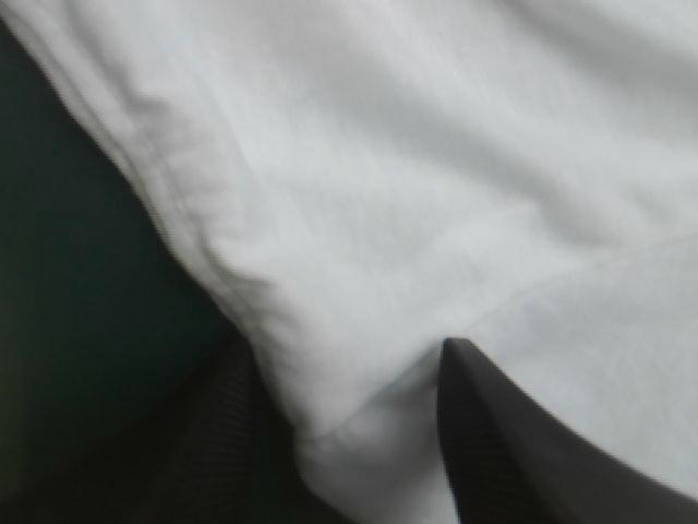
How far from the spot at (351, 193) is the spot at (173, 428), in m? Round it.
Around 0.07 meters.

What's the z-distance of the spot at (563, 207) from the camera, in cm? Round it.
Maybe 14 centimeters.

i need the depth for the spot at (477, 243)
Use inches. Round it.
Roughly 5 inches from the viewpoint.

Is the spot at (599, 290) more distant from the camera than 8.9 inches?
no

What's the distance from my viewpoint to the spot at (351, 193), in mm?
Roughly 128 millimeters.

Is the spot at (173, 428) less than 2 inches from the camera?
no

